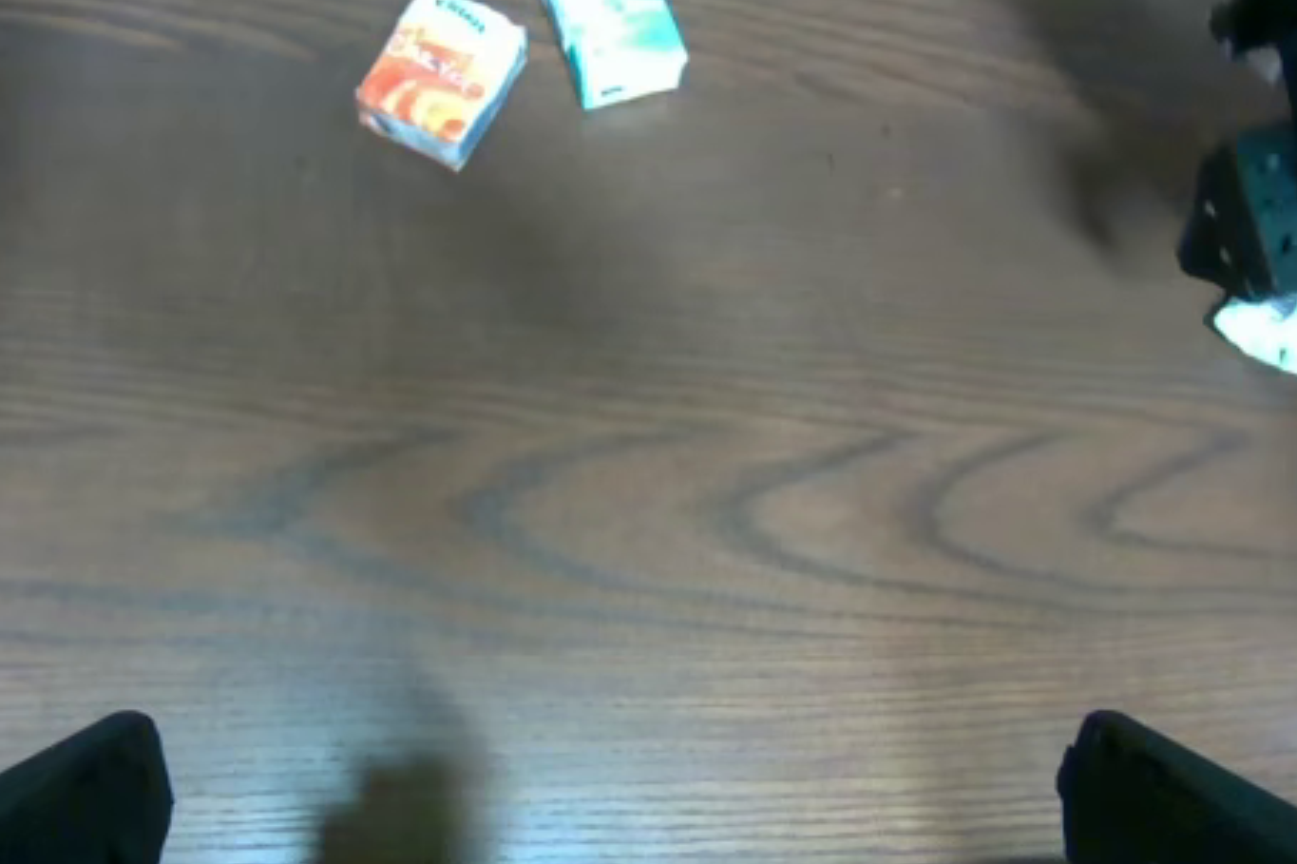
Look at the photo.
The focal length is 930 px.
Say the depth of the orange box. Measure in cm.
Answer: 41.8 centimetres
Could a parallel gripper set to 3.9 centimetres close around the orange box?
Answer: no
